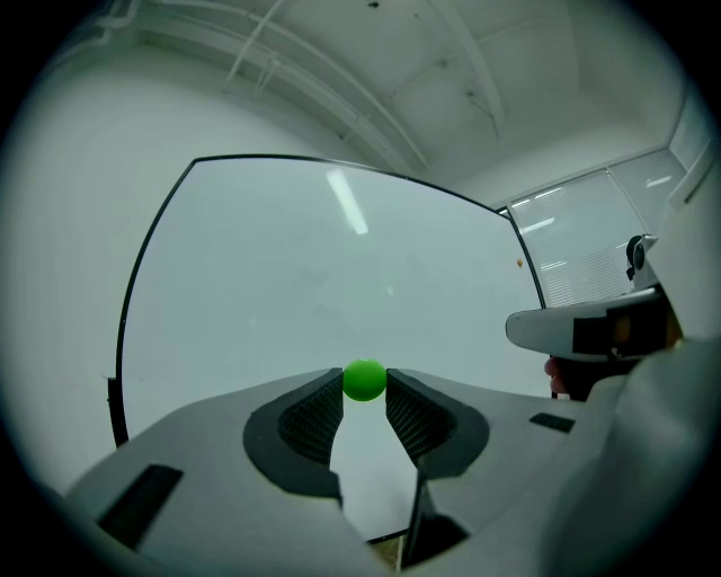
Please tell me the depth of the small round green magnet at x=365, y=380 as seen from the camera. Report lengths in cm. 9.7 cm.
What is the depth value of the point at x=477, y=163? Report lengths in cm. 161.8 cm.
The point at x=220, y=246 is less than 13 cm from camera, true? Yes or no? No.
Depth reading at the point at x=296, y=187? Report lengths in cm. 33.6 cm.
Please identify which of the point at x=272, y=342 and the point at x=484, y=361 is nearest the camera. The point at x=272, y=342.
